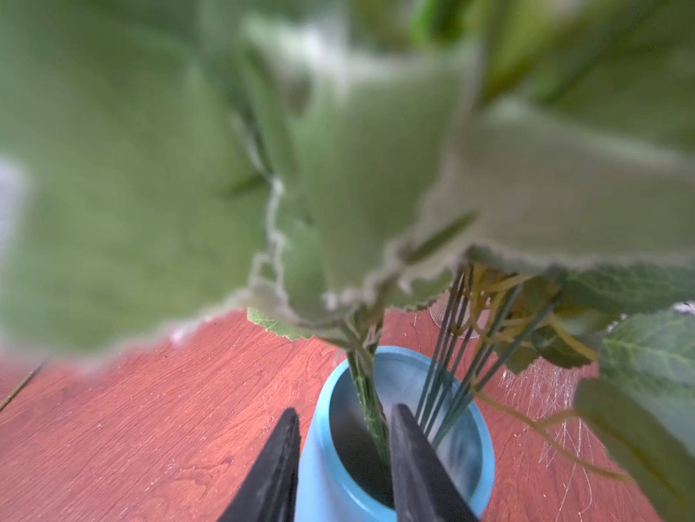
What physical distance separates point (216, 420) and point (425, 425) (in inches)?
10.48

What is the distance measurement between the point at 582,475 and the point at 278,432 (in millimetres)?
405

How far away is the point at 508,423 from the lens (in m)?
0.359

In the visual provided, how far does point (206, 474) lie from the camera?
28.2 cm

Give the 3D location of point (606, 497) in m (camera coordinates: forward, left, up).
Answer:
(0.310, -0.267, -0.228)

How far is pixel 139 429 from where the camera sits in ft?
1.001

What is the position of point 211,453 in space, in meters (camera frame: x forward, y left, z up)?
(0.296, 0.136, -0.180)

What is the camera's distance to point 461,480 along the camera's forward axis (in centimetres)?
13.0

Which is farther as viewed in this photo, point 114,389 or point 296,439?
point 114,389

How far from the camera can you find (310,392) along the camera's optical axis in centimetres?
35.9

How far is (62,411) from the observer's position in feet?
1.015

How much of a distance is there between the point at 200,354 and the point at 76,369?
0.135 meters

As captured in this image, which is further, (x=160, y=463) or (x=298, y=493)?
(x=160, y=463)

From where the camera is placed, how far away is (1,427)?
29.1 centimetres

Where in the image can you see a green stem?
(367, 397)

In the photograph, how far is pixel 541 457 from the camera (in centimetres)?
33.2

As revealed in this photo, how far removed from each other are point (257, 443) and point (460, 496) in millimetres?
303
